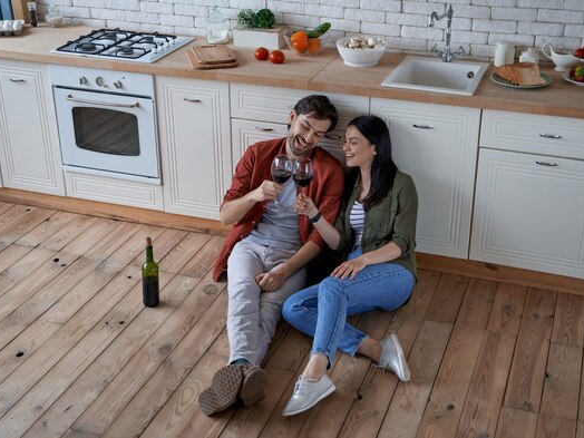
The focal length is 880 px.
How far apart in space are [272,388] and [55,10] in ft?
9.15

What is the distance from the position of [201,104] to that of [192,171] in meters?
0.37

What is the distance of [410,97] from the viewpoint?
3.84 meters

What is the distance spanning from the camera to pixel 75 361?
139 inches

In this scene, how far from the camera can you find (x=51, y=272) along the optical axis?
13.8 ft

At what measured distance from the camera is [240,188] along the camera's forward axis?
392 cm

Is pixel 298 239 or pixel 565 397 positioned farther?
pixel 298 239

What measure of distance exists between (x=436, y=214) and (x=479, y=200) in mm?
217

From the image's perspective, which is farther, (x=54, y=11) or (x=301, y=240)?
(x=54, y=11)

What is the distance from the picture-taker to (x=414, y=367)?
138 inches

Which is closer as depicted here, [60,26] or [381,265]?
[381,265]

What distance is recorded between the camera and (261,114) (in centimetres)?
415

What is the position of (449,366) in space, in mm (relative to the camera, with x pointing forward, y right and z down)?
(3507, 633, 590)

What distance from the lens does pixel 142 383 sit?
339cm

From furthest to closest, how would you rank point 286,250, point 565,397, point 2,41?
point 2,41 > point 286,250 > point 565,397

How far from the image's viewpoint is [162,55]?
14.3ft

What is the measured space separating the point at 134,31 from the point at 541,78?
2.27 metres

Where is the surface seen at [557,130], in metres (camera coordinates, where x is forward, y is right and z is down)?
(3.70, 1.13, -0.37)

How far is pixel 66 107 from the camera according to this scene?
14.7 feet

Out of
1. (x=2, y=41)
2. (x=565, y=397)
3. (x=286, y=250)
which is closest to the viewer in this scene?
(x=565, y=397)

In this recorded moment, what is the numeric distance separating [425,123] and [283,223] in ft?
2.55

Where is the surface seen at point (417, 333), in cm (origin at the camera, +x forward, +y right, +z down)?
(372, 53, 49)

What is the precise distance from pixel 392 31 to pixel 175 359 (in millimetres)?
2019
